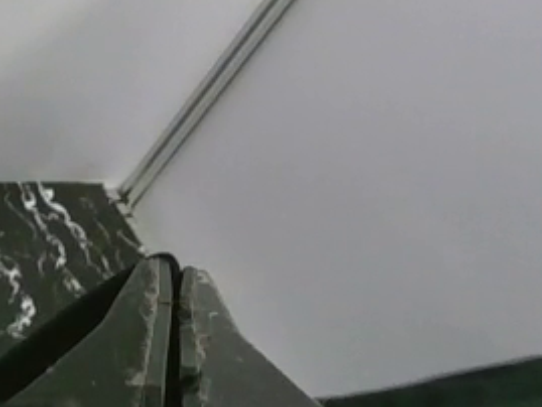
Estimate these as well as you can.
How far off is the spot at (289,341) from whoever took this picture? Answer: Roughly 110.3cm.
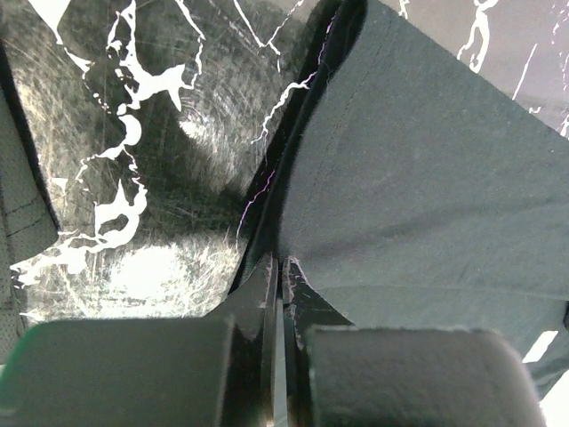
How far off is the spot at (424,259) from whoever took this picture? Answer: Roughly 23.2cm.
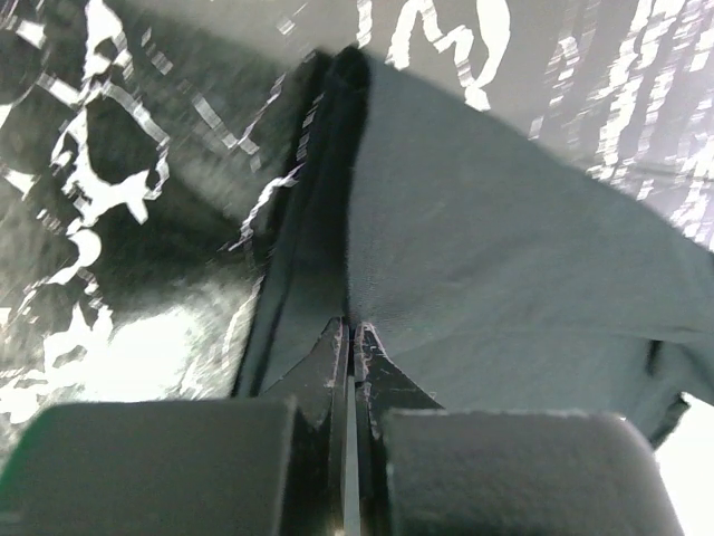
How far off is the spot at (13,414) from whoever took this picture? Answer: Roughly 13.2cm.
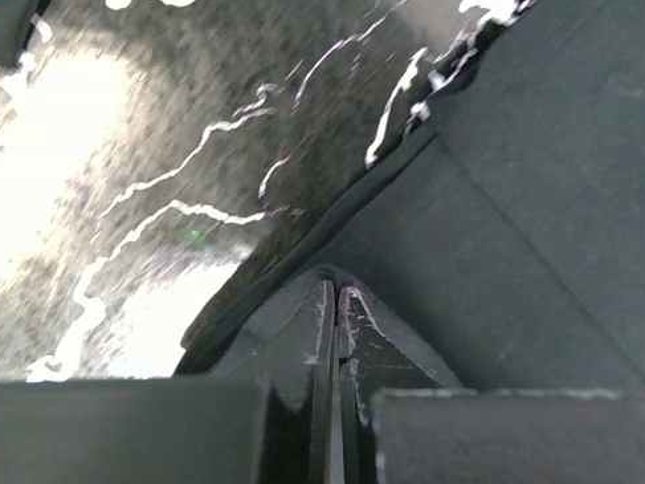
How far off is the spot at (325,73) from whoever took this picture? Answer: Roughly 17.9cm.
